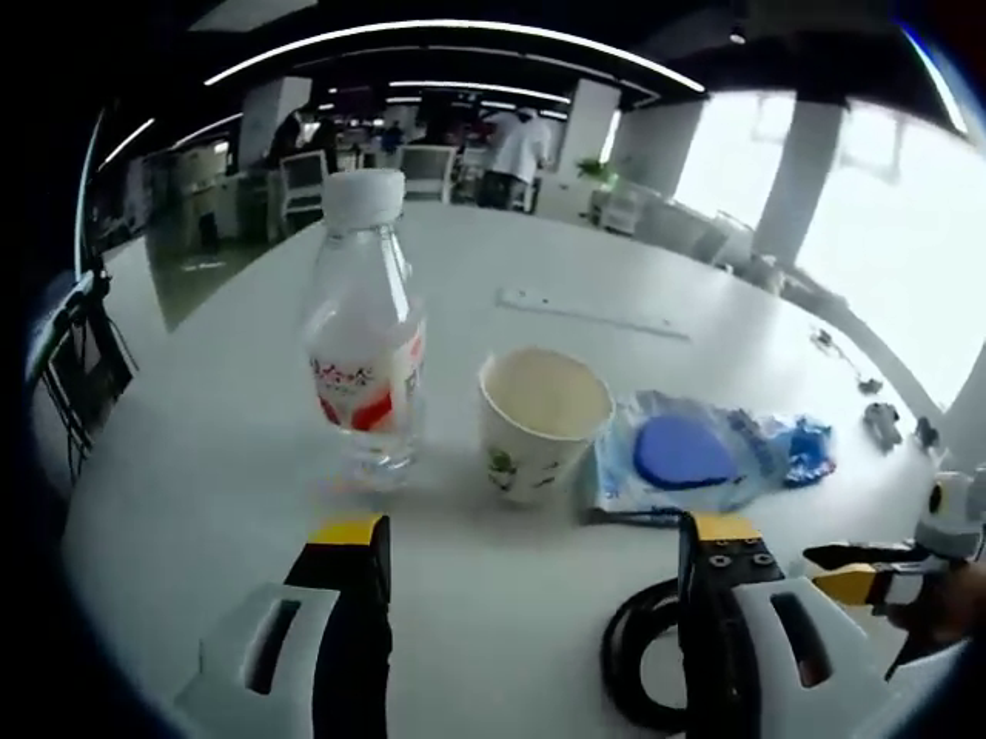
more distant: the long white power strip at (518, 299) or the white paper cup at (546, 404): the long white power strip
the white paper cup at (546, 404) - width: 66 millimetres
